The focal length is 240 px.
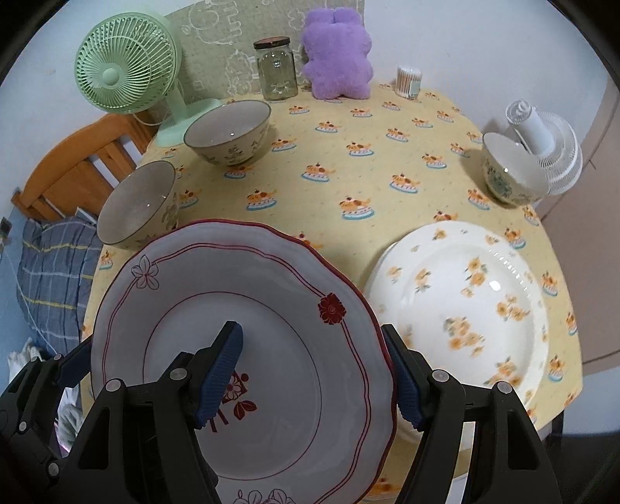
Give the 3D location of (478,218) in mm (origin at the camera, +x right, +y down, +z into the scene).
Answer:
(225, -63, 252)

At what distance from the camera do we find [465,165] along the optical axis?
298 millimetres

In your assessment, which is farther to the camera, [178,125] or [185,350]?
[178,125]

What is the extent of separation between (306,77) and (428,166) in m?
0.305

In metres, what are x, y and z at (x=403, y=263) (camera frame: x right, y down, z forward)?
(0.080, -0.002, 0.189)

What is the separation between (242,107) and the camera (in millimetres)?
298

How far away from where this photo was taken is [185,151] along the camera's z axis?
35.9 centimetres

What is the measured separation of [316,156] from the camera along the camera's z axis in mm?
315

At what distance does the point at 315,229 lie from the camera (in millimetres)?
260

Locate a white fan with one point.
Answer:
(542, 147)

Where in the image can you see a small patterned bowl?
(507, 170)

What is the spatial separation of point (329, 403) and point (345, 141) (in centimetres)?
34.6

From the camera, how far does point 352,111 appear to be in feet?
1.217

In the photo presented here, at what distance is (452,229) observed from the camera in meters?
0.200

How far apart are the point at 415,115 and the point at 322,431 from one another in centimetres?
50.1

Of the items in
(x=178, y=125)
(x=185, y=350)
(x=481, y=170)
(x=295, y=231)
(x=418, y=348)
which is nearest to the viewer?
(x=185, y=350)

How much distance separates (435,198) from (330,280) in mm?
248

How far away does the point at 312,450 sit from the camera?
0.091 metres

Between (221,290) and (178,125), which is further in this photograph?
(178,125)
